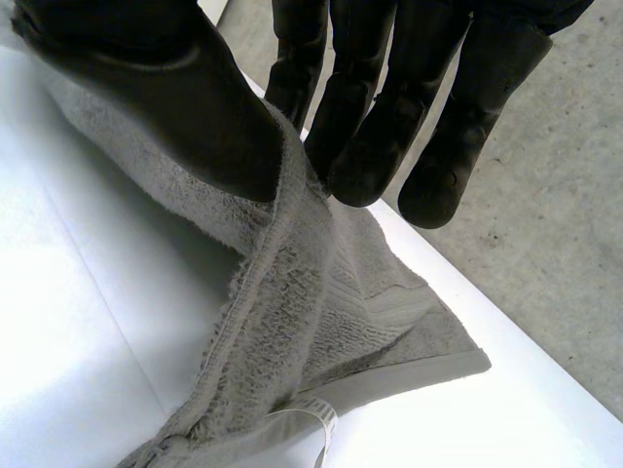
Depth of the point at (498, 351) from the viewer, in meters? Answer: 0.462 meters.
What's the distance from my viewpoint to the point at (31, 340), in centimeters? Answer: 15.9 centimeters.
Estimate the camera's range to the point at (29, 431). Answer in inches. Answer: 5.4 inches.
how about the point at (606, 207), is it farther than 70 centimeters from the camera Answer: No.
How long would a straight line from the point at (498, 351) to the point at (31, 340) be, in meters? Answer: 0.471 meters.
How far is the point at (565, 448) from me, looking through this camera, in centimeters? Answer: 36.4 centimeters.
